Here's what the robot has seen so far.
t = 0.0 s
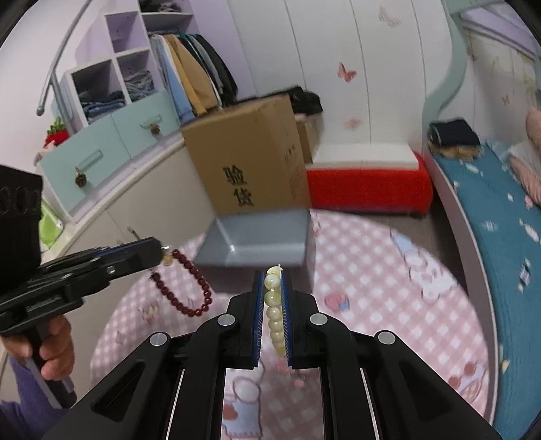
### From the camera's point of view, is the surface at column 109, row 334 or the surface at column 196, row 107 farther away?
The surface at column 196, row 107.

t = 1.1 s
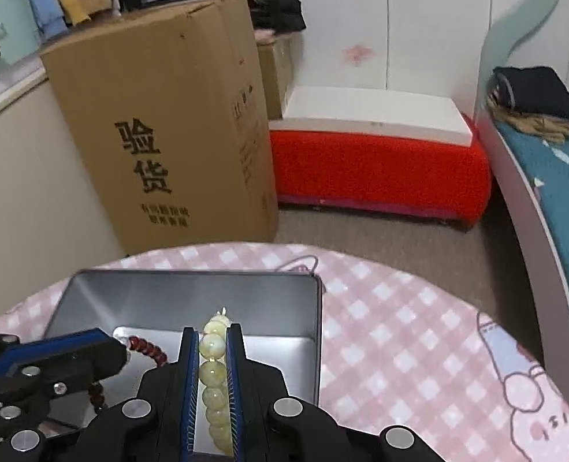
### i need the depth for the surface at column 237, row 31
75.7 cm.

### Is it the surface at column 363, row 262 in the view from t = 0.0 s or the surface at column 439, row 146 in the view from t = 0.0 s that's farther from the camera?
The surface at column 439, row 146 in the view from t = 0.0 s.

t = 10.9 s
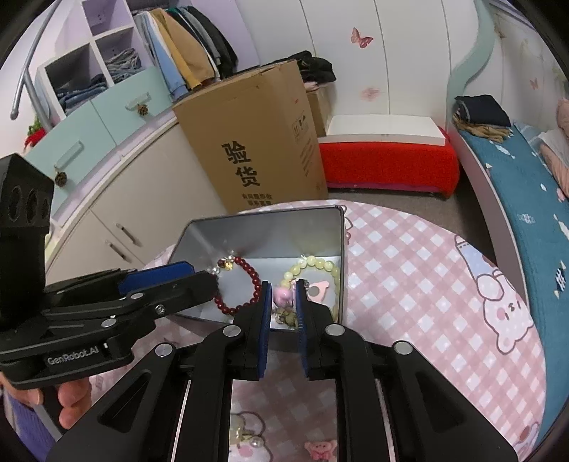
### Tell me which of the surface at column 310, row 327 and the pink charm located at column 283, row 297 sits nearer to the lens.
The surface at column 310, row 327.

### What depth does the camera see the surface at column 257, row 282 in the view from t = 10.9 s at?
21.3 cm.

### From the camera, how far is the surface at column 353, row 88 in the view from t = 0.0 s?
113.9 cm.

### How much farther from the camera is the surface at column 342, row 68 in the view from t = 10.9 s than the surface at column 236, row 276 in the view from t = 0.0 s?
70.3 cm.

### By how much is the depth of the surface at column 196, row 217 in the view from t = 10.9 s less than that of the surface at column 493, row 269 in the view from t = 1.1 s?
16.0 cm.

